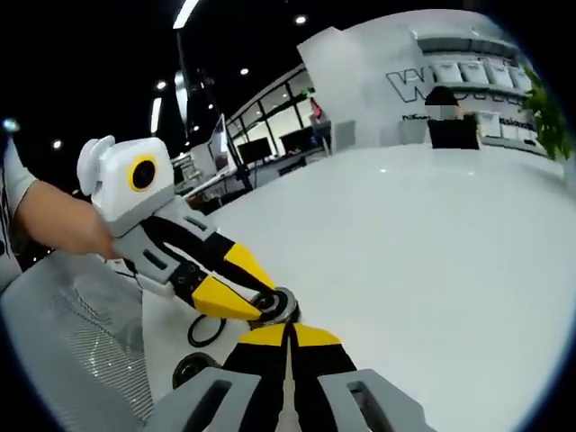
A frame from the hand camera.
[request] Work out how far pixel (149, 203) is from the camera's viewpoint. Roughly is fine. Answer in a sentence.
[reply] Seen from the camera, pixel (149, 203) lies at a depth of 0.11 metres.
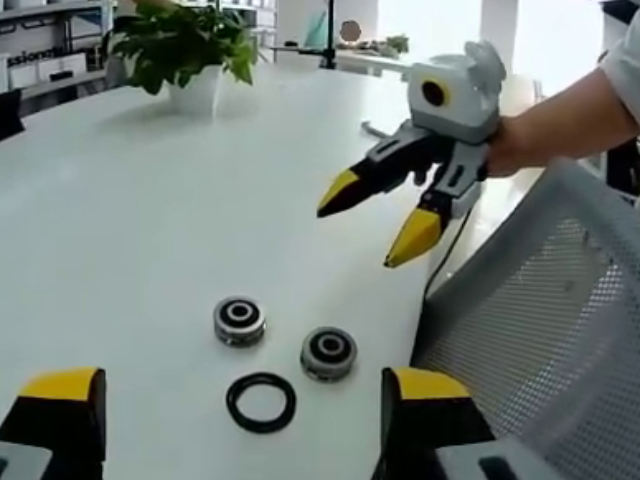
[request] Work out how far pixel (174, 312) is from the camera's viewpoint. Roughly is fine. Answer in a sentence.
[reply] Seen from the camera, pixel (174, 312) lies at a depth of 0.28 metres.
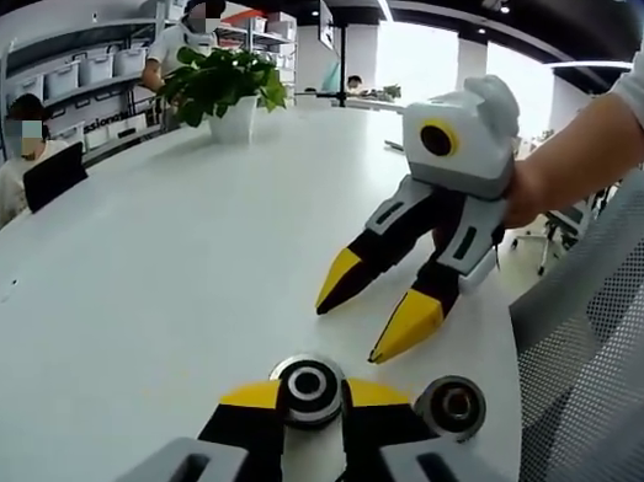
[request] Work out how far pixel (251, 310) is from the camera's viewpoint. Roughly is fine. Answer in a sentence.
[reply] Seen from the camera, pixel (251, 310) lies at a depth of 0.19 metres.
